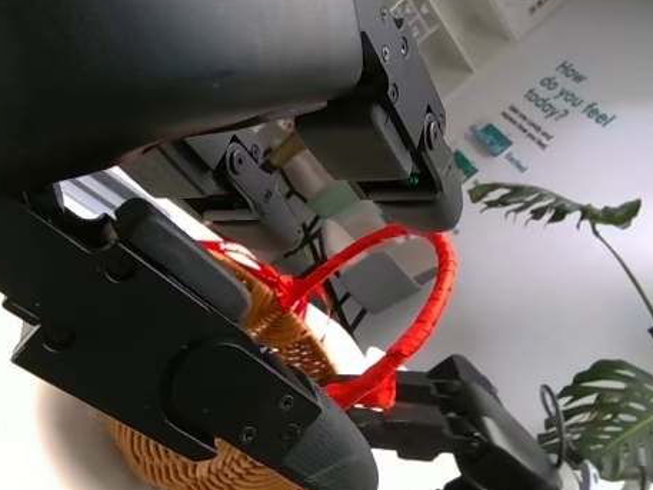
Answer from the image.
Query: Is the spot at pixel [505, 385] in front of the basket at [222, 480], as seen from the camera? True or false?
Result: false
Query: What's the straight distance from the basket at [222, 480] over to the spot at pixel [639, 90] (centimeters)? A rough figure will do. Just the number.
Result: 332
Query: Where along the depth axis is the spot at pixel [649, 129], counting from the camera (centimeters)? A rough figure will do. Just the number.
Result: 280
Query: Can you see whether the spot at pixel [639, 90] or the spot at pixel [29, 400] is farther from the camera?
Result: spot at pixel [639, 90]
